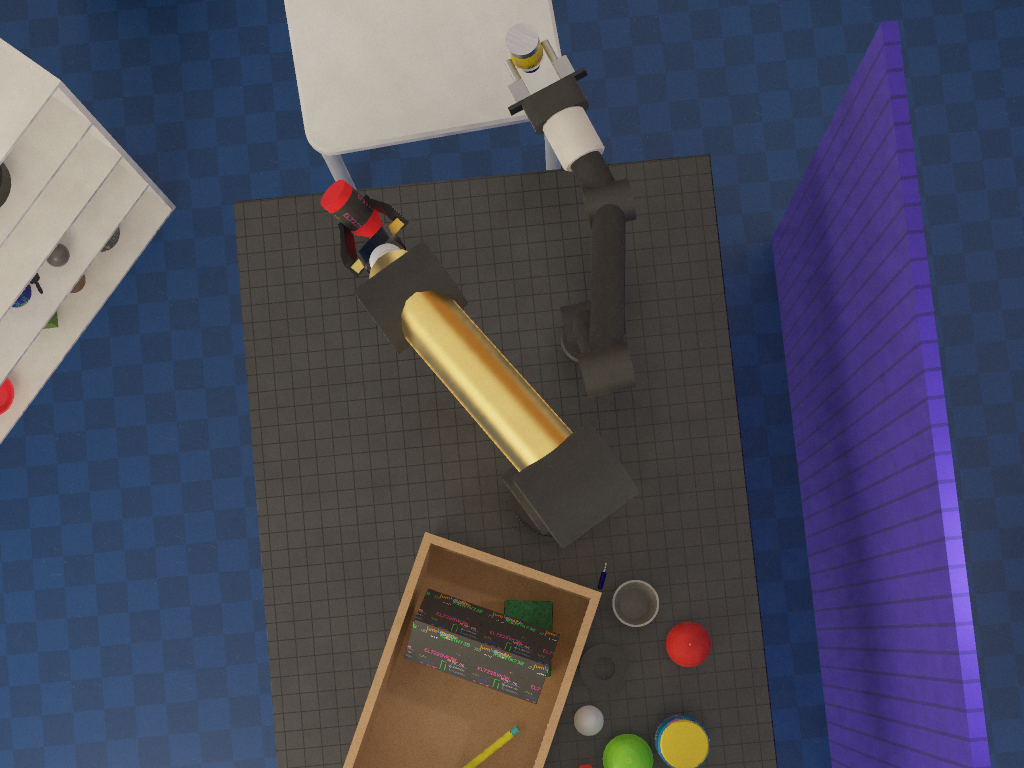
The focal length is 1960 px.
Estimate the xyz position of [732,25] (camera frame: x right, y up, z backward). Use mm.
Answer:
(418, 679, -3719)

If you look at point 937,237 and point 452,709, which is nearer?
point 452,709

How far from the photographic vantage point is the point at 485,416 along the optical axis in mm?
2308

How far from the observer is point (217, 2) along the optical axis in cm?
375.4

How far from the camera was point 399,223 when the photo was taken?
8.642 feet

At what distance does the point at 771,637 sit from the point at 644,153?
930 millimetres

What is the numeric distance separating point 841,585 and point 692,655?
510mm

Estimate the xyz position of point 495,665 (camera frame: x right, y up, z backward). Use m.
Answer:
(-0.023, -0.388, -2.707)

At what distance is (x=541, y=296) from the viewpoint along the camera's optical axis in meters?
2.90

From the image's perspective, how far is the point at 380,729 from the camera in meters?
2.82

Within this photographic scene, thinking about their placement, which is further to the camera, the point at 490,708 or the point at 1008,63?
the point at 1008,63

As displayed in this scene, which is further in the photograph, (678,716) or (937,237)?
(937,237)

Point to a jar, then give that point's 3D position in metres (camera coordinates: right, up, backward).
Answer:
[682, 742], at (0.233, -0.490, -2.682)

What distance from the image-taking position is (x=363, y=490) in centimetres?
286.6

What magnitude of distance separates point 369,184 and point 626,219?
3.825 ft

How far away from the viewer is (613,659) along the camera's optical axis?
280.5 cm

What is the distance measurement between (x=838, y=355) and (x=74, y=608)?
4.979ft

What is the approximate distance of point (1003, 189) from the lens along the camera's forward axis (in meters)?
3.66
